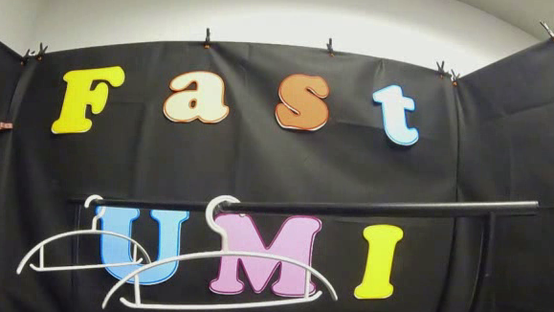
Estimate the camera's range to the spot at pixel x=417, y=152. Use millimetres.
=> It's about 1155 mm away.
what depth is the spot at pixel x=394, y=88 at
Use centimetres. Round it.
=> The depth is 125 cm.
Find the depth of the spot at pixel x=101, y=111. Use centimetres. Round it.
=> Somewhere near 99 cm.
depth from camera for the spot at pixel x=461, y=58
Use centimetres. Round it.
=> Roughly 168 cm from the viewpoint.
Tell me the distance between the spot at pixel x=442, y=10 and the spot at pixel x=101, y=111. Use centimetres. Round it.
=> The distance is about 251 cm.
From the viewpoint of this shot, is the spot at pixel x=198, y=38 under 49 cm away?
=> No.
